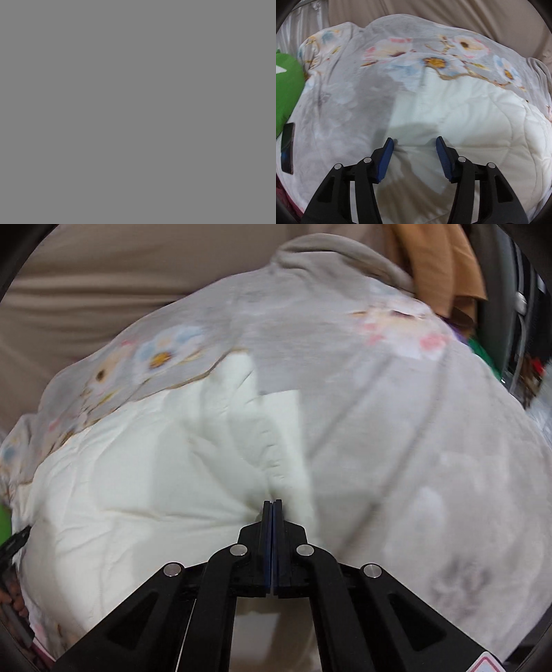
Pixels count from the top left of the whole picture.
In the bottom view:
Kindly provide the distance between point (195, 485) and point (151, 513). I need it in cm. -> 4.8
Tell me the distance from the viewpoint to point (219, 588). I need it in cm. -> 5.5
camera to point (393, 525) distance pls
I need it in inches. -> 5.5
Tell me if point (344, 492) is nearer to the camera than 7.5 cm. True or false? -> False.
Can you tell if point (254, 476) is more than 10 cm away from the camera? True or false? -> True.
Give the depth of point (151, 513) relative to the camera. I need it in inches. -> 5.9
